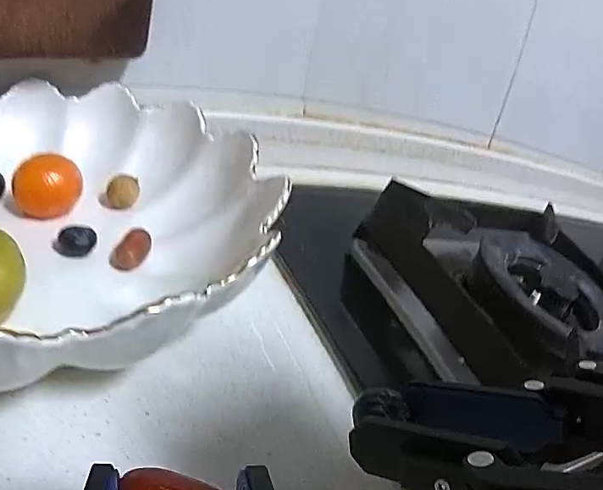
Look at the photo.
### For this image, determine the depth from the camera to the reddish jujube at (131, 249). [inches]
Estimated at 10.7 in.

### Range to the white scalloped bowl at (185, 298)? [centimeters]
That's 16.9 cm.

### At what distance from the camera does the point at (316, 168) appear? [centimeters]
The point at (316, 168) sits about 49.0 cm away.

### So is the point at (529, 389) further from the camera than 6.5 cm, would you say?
yep

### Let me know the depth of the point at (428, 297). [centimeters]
About 28.6 cm from the camera.

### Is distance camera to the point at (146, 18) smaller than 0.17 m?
nope

